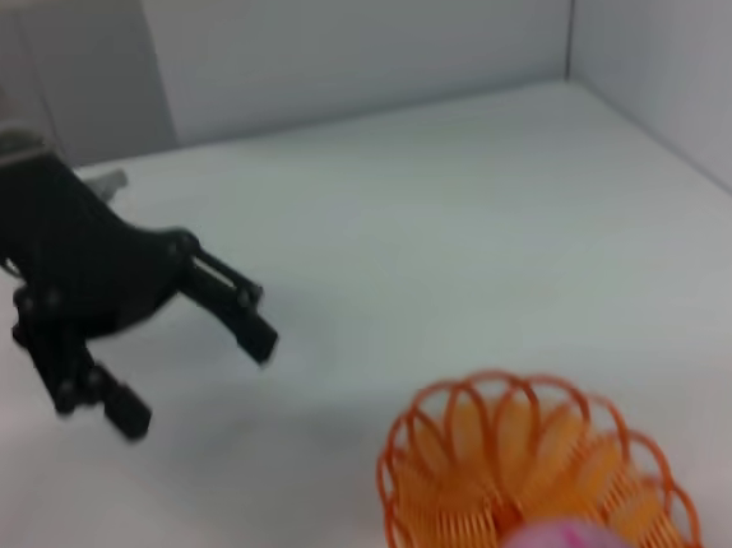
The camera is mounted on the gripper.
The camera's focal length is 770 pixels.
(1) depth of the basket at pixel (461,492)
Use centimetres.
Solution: ~37.2 cm
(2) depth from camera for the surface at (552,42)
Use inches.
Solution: ~30.8 in
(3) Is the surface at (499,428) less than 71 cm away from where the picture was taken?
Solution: yep
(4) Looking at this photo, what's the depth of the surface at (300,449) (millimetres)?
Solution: ~417 mm
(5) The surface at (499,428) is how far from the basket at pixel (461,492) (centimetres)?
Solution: ~3.8 cm
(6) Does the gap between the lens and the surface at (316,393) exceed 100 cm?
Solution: nope
